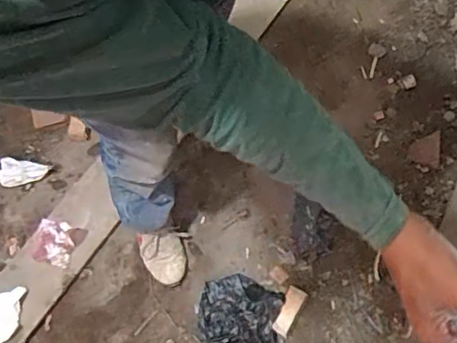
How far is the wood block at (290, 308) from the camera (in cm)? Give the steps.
Edge pixels: (299, 289), (277, 333)
Physical span ≈ 11.8 cm
Span in the image = √((299 − 277)² + (333 − 289)²) = 49 px
Focal length ≈ 520 px
Depth = focal length × physical span / span in the image = 520 × 11.8 / 49 = 125.2 cm
